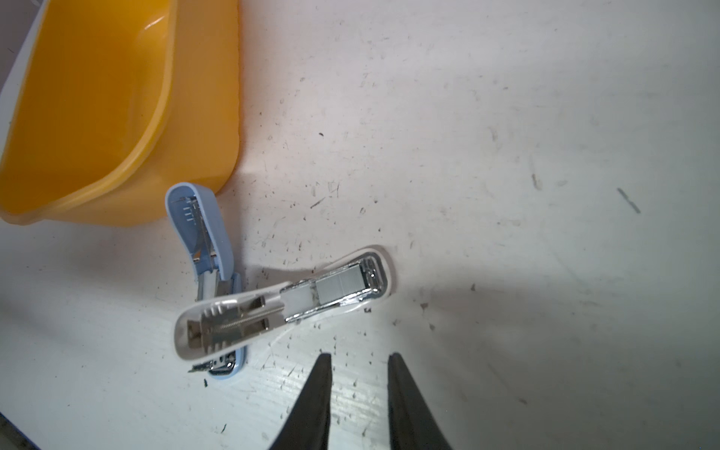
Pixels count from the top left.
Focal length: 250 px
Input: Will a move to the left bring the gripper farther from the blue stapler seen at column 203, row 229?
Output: no
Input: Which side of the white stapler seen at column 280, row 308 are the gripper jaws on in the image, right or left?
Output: right
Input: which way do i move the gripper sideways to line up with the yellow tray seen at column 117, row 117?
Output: left
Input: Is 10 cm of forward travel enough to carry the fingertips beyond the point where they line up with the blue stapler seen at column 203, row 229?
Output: yes
